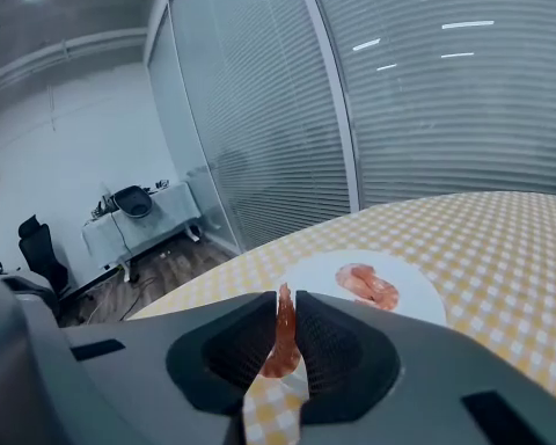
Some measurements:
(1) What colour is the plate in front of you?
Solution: White
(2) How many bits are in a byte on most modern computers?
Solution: Eight bits
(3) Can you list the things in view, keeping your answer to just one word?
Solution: Tablecloth
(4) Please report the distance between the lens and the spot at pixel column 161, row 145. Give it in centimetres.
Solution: 188.2 cm
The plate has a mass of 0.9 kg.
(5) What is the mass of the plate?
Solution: 0.9 kg
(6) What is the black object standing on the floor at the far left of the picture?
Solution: It is an office chair.
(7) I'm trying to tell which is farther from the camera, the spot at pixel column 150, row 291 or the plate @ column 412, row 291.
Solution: the spot at pixel column 150, row 291
